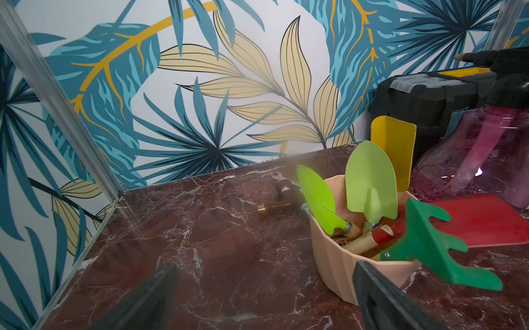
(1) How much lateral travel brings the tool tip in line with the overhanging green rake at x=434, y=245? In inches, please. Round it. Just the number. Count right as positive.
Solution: 6
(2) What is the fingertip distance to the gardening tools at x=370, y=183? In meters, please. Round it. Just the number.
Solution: 0.23
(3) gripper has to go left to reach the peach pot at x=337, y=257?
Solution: No.
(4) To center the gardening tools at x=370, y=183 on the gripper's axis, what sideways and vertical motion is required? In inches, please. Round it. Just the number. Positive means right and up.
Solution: (6, -2)
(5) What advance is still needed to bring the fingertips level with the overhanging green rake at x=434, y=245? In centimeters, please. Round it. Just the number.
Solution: 5
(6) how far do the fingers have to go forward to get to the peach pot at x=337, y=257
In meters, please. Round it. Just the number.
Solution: 0.07
